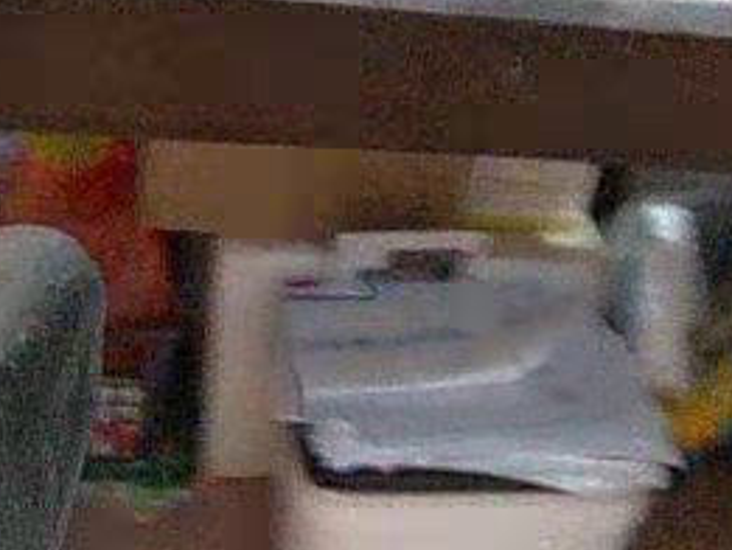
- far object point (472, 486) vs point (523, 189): point (523, 189)
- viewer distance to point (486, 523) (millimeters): 973
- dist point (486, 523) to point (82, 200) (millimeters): 464
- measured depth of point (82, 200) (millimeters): 1051
